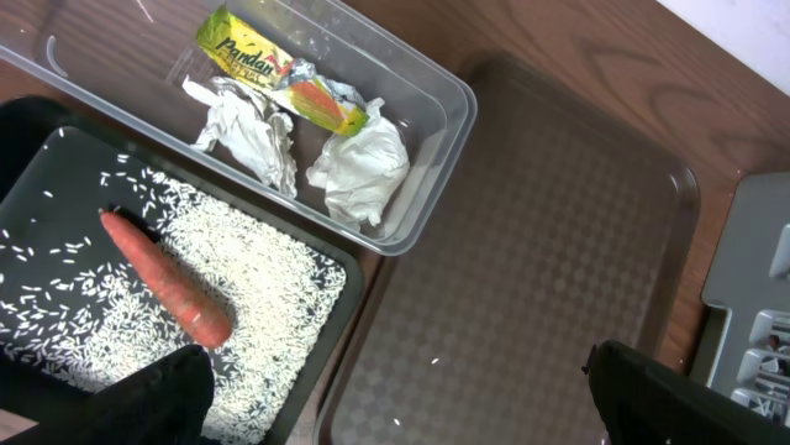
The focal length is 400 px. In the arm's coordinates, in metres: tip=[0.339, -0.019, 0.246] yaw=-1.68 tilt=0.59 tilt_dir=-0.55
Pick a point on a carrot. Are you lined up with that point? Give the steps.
Carrot: pixel (201, 317)
Where the gripper would land: (315, 282)
Offset right in the image ≈ -0.084 m
Offset up in the image ≈ -0.023 m
Image right, in the arm's axes = (cos(yaw), sin(yaw)) = (cos(-1.68), sin(-1.68)) = (-0.109, -0.994)
Image up, in the arm's axes = (-sin(yaw), cos(yaw)) = (0.994, -0.109)
Move = offset right × image right + offset up × image up = -0.084 × (-0.109, -0.994) + (-0.023) × (0.994, -0.109) = (-0.014, 0.086) m
Target = tip + move = (0.339, -0.019) + (-0.014, 0.086) = (0.325, 0.067) m
Distance to move = √((-0.014)² + 0.086²) = 0.087 m
Lined up (within 0.02 m)? 0.087 ≥ 0.02, so no
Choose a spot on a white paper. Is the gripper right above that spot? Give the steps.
White paper: pixel (248, 124)
Where the gripper would land: (315, 282)
Offset right in the image ≈ -0.054 m
Offset up in the image ≈ 0.119 m
Image right, in the arm's axes = (cos(yaw), sin(yaw)) = (cos(-1.68), sin(-1.68)) = (-0.109, -0.994)
Image up, in the arm's axes = (-sin(yaw), cos(yaw)) = (0.994, -0.109)
Move = offset right × image right + offset up × image up = -0.054 × (-0.109, -0.994) + 0.119 × (0.994, -0.109) = (0.124, 0.041) m
Target = tip + move = (0.339, -0.019) + (0.124, 0.041) = (0.463, 0.022) m
Distance to move = √(0.124² + 0.041²) = 0.131 m
Lined up (within 0.02 m)? 0.131 ≥ 0.02, so no
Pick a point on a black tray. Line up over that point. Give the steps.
Black tray: pixel (33, 394)
Where the gripper would land: (315, 282)
Offset right in the image ≈ -0.192 m
Offset up in the image ≈ -0.075 m
Image right, in the arm's axes = (cos(yaw), sin(yaw)) = (cos(-1.68), sin(-1.68)) = (-0.109, -0.994)
Image up, in the arm's axes = (-sin(yaw), cos(yaw)) = (0.994, -0.109)
Move = offset right × image right + offset up × image up = -0.192 × (-0.109, -0.994) + (-0.075) × (0.994, -0.109) = (-0.054, 0.199) m
Target = tip + move = (0.339, -0.019) + (-0.054, 0.199) = (0.285, 0.180) m
Distance to move = √((-0.054)² + 0.199²) = 0.206 m
Already lined up (within 0.02 m)? 0.206 ≥ 0.02, so no
